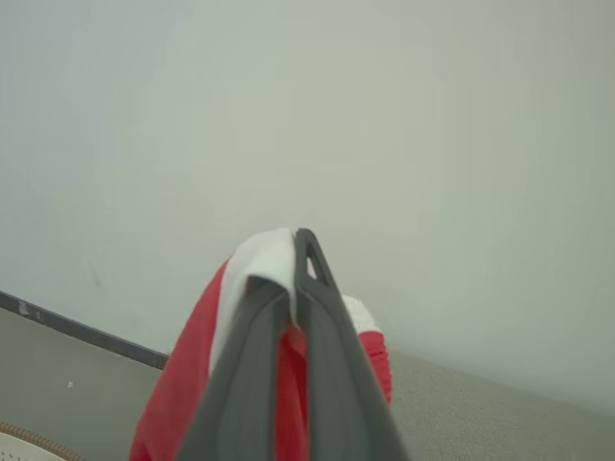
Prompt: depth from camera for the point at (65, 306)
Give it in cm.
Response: Maybe 65.6 centimeters.

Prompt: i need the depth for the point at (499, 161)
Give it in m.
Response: Maybe 0.453 meters.

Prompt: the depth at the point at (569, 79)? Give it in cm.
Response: The depth is 40.5 centimeters.

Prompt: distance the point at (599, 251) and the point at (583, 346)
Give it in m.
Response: 0.163 meters

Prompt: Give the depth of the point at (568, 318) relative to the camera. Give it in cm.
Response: Somewhere near 51.6 centimeters.

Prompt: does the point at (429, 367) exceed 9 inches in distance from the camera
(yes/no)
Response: yes

